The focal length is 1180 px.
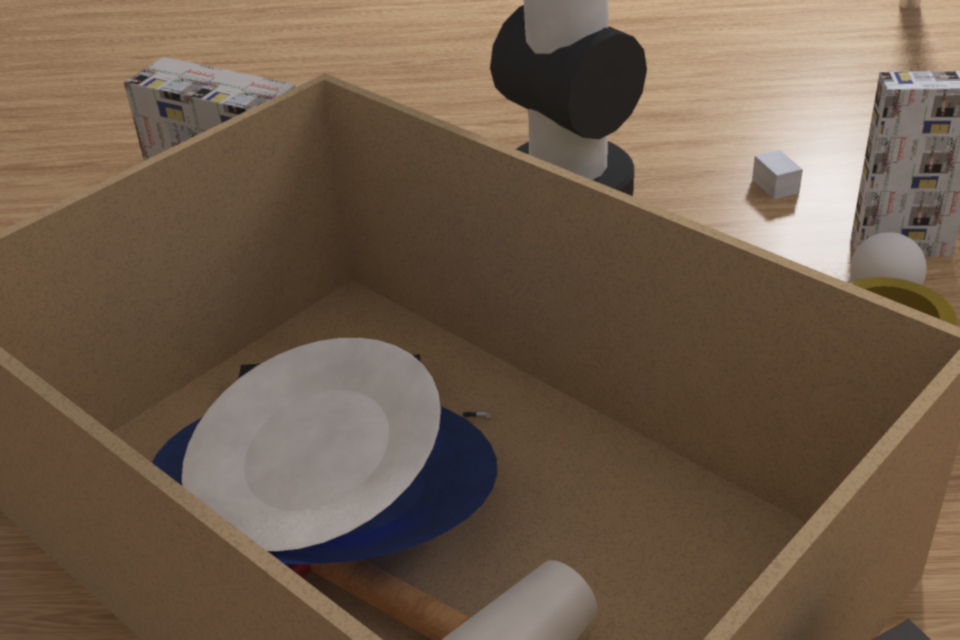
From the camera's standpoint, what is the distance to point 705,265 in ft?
2.717

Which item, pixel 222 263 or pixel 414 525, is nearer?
pixel 414 525

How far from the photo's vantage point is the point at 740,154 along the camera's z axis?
1.325 m

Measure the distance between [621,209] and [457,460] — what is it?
228mm

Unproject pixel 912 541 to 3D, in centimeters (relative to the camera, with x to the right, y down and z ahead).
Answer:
(28.4, 14.6, 77.3)

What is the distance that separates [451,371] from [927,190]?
482 millimetres

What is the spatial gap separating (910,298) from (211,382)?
0.625 meters

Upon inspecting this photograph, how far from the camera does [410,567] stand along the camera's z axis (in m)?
0.872

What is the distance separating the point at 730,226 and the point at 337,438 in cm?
54.5

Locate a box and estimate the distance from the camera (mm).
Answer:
[912, 162], 1091 mm

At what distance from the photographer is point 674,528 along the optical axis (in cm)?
88.9

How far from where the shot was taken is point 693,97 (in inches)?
56.60

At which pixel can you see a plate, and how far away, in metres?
(314, 441), 0.851 metres

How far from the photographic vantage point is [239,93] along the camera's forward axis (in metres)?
1.042

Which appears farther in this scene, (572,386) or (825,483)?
(572,386)

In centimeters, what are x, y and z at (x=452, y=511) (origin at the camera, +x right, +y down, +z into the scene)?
(-1.9, 13.5, 82.9)

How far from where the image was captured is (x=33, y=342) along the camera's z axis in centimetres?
90.9

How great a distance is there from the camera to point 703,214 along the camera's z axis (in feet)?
4.042

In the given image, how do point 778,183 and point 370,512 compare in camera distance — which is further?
point 778,183
